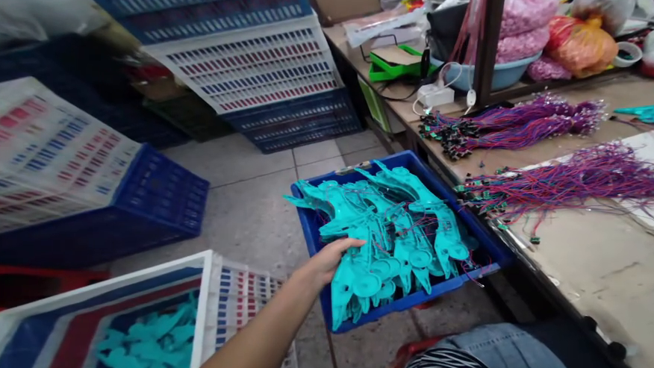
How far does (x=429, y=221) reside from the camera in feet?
1.548

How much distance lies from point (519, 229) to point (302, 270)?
350mm

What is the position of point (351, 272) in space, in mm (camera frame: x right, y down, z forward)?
(33, 183, 369)

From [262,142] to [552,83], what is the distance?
1.815 metres

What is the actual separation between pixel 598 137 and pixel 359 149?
141.9 cm

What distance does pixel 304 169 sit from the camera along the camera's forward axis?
1.803 m

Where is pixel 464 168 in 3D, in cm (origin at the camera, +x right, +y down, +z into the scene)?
(27.6, -5.0, 44.7)

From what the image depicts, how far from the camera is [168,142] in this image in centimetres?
246.6

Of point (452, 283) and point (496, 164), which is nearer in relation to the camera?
point (452, 283)

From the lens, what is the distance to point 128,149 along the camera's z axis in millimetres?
1702

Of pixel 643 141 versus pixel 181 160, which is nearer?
pixel 643 141

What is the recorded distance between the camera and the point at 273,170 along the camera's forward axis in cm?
189.2

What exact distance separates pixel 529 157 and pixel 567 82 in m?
0.413

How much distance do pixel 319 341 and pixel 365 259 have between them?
0.867m

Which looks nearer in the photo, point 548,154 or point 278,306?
point 278,306

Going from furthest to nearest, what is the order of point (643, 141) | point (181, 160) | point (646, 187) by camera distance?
point (181, 160), point (643, 141), point (646, 187)

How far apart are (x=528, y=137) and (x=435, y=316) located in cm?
89.5

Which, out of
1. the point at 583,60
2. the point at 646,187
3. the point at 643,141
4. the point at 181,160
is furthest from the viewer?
the point at 181,160

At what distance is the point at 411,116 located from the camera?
0.664 meters

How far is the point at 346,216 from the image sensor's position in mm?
476

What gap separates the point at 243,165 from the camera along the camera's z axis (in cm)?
216.5

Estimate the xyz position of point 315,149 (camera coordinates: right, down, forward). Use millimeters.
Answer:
(-59, -312, 1908)

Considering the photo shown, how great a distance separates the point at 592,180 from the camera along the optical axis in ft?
0.921
